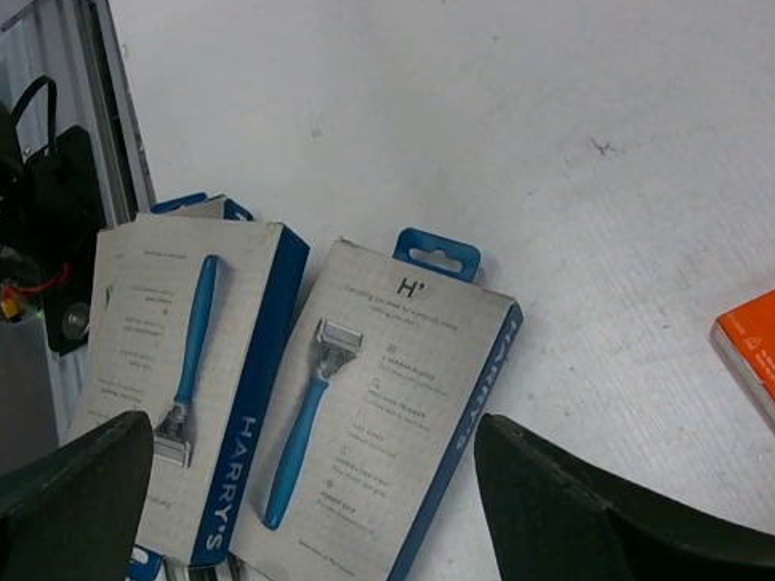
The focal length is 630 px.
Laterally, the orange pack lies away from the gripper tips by 205 mm right.
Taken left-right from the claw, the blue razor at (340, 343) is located 18 mm right.
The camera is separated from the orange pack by 274 mm.
